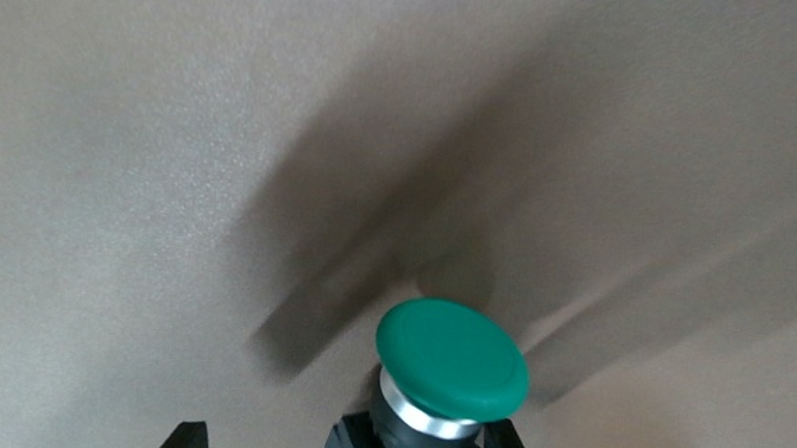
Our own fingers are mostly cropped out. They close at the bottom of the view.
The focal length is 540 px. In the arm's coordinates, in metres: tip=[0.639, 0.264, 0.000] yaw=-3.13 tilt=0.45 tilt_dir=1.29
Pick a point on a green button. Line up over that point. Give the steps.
Green button: pixel (450, 359)
Going straight down, the gripper lands at: (347, 438)
Error right in the picture ≈ 0.030 m
Error up in the picture ≈ 0.049 m
Picture right, in the arm's axes = (cos(yaw), sin(yaw)) = (cos(-3.13), sin(-3.13)) = (-1.000, -0.012)
Picture up, in the arm's axes = (-sin(yaw), cos(yaw)) = (0.012, -1.000)
Move = error right × picture right + error up × picture up = 0.030 × (-1.000, -0.012) + 0.049 × (0.012, -1.000) = (-0.029, -0.049) m
Target = tip + move = (0.639, 0.264) + (-0.029, -0.049) = (0.610, 0.215) m
Length of the move = √((-0.029)² + (-0.049)²) = 0.057 m
Already lined up (within 0.02 m)? 0.057 ≥ 0.02, so no
